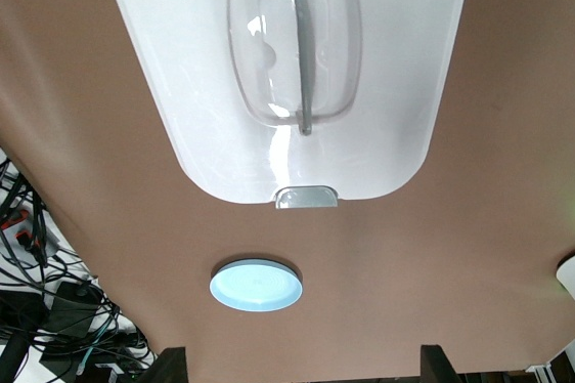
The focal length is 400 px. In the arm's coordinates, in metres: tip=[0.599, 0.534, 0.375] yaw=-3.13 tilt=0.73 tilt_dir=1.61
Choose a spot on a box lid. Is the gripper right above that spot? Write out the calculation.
Box lid: pixel (205, 116)
Spot straight below the gripper: (306, 86)
Gap right in the image ≈ -0.087 m
Gap up in the image ≈ -0.037 m
Image right, in the arm's axes = (cos(yaw), sin(yaw)) = (cos(-3.13), sin(-3.13)) = (-1.000, -0.012)
Image up, in the arm's axes = (-sin(yaw), cos(yaw)) = (0.012, -1.000)
Move = gap right * image right + gap up * image up = -0.087 * (-1.000, -0.012) + (-0.037) * (0.012, -1.000) = (0.087, 0.038) m
New position = tip + move = (0.599, 0.534) + (0.087, 0.038) = (0.686, 0.572) m
Length of the move = sqrt(0.087^2 + 0.038^2) = 0.095 m
Lined up (within 0.02 m)? 0.095 >= 0.02, so no
